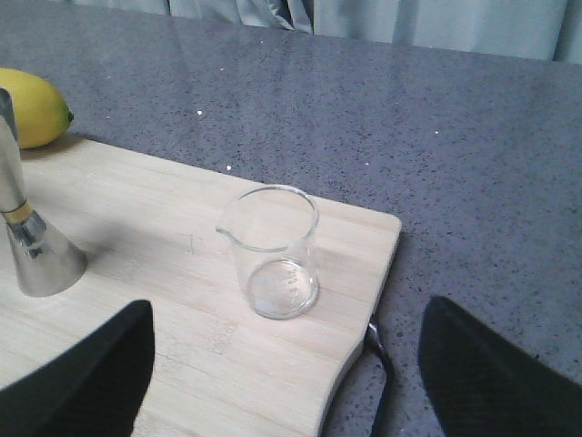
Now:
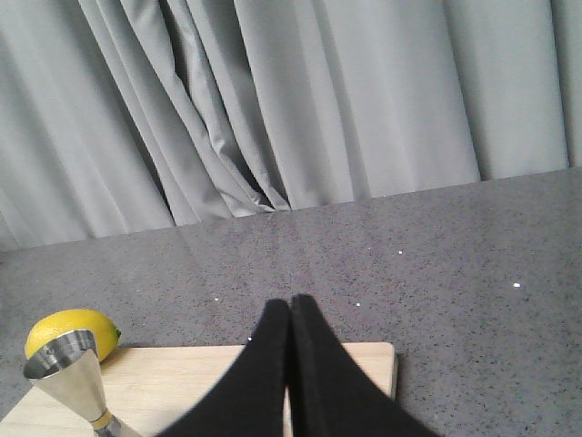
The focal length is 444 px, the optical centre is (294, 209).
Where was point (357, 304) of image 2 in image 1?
[366, 163]
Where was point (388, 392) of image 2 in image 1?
[382, 272]
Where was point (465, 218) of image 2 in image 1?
[522, 97]
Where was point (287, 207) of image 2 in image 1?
[310, 28]
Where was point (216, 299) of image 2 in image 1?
[199, 113]
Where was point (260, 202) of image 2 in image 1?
[278, 13]
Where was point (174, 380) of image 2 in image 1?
[128, 188]
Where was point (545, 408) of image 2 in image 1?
[565, 340]
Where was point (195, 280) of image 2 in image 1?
[179, 84]
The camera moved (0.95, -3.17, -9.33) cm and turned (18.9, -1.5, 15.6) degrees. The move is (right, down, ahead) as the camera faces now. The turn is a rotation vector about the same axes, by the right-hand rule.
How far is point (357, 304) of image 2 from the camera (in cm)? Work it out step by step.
Same point in image 1: (366, 163)
Lens distortion: small
Without the rotation = (366, 163) rotated by (-18.9, 1.5, -15.6) degrees = (384, 290)
Shift in x = 384 − 357 = 27 px
Pixels from centre = 384 − 294 = 90 px
Depth = (focal length × move right − pixels from centre × move ahead) / shift = (444 × 0.95 − 90 × (-9.33)) / 27 = (421.8 − (-839.7)) / 27 = 1261.5 / 27 = 46.7 cm
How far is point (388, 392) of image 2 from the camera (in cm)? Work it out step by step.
Same point in image 1: (382, 272)
Lens distortion: small
Without the rotation = (382, 272) rotated by (-18.9, 1.5, -15.6) degrees = (440, 402)
Shift in x = 440 − 388 = 52 px
Pixels from centre = 440 − 294 = 146 px
Depth = (focal length × move right − pixels from centre × move ahead) / shift = (444 × 0.95 − 146 × (-9.33)) / 52 = (421.8 − (-1362.18)) / 52 = 1783.98 / 52 = 34.3 cm
